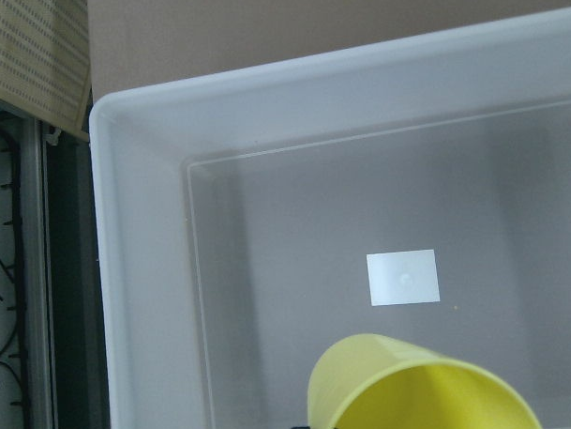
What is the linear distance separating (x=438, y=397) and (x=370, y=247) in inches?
4.22

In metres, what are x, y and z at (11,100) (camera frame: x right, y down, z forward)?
(-0.615, -0.255, 0.976)

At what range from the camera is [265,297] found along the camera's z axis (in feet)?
1.01

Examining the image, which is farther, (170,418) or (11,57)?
(11,57)

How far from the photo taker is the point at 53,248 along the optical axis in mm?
1158

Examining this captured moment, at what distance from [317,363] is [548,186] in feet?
0.64

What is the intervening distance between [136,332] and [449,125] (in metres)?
0.24

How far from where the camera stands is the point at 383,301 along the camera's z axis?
0.975 feet

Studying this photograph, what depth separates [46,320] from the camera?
3.662ft

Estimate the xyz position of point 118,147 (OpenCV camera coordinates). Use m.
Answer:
(-0.094, -0.038, 0.247)

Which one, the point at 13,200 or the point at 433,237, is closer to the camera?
the point at 433,237

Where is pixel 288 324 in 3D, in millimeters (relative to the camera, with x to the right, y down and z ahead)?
(2, 77, 304)

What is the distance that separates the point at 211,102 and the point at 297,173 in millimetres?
96

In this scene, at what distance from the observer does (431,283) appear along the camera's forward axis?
0.29m

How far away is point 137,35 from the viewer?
349 mm

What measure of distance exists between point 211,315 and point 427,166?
0.608 ft

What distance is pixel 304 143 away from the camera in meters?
0.32

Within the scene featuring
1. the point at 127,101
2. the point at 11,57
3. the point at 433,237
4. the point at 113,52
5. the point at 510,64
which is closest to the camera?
the point at 127,101

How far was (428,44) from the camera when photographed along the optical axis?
216mm

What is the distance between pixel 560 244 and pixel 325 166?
0.16m

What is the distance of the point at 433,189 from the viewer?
0.992ft

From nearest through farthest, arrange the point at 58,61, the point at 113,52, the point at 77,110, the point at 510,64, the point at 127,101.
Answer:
the point at 127,101 → the point at 510,64 → the point at 113,52 → the point at 58,61 → the point at 77,110

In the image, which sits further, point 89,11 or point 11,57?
point 11,57
